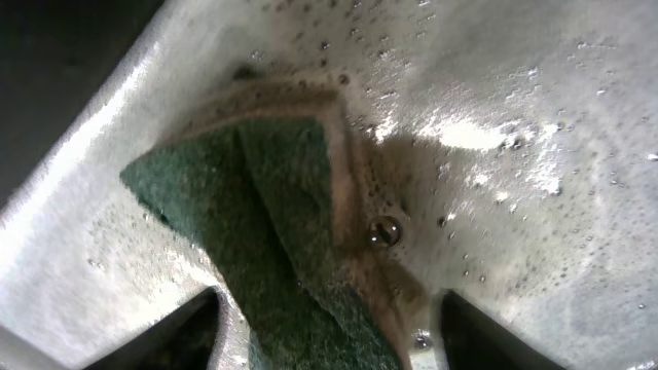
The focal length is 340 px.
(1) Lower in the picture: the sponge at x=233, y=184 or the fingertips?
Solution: the fingertips
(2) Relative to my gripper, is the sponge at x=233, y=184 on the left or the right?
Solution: left
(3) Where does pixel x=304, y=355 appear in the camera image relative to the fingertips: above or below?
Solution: below
